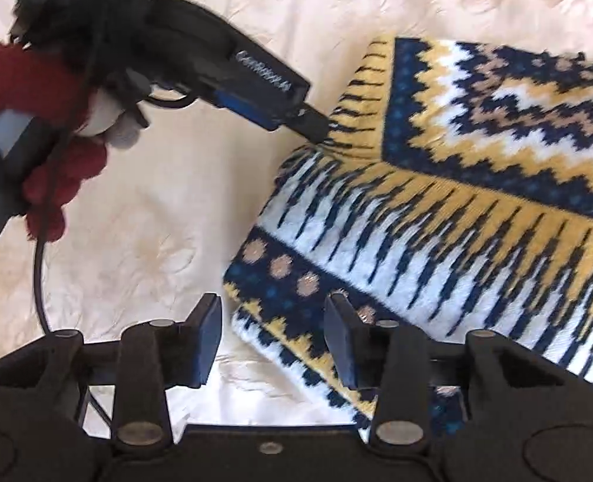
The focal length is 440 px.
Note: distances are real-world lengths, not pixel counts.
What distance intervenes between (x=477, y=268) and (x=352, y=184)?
8.1 cm

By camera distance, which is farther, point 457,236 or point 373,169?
point 373,169

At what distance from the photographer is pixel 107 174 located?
35.9 centimetres

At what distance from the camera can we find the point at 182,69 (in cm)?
16.8

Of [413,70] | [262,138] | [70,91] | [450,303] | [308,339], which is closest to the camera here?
[70,91]

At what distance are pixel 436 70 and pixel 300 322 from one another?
18.3cm

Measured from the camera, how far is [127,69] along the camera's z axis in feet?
0.54

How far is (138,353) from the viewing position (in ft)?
0.27

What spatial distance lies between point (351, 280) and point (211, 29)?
0.13 metres

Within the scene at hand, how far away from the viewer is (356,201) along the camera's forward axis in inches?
8.76

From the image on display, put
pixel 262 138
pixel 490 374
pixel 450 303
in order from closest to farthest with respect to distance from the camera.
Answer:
pixel 490 374 → pixel 450 303 → pixel 262 138

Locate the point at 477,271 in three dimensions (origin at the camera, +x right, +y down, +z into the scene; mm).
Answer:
(82, 15, 186)

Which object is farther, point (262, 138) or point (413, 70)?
point (262, 138)

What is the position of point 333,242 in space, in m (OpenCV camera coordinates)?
(0.019, 0.001, 0.221)

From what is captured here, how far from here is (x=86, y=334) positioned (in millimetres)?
280

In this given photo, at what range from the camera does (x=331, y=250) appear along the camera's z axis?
8.67 inches

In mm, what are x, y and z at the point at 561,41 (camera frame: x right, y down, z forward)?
(209, -148, 269)

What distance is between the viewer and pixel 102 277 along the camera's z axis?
0.30 meters

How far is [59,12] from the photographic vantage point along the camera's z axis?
0.13 m

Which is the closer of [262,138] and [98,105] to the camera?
[98,105]

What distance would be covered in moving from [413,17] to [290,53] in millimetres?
120

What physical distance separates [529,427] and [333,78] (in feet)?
1.03
